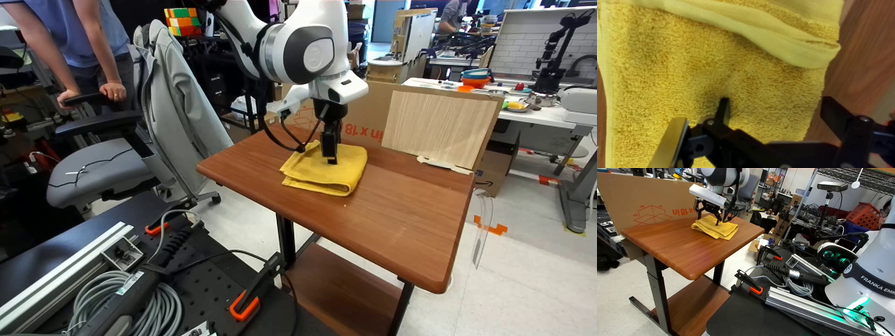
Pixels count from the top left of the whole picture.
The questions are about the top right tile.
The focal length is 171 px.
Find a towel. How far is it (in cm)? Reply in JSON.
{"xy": [667, 70], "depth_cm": 14.1}
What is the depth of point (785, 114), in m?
0.163
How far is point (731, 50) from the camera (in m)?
0.139
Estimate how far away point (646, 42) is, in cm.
13.0
